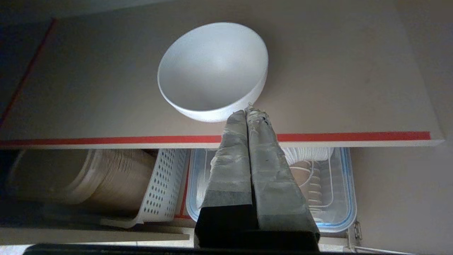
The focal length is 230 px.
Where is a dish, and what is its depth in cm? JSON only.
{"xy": [212, 70], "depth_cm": 29.9}
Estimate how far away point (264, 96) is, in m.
0.282
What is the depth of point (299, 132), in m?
0.250
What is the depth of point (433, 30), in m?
0.220
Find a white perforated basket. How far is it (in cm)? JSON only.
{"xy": [159, 184], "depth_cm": 55.5}
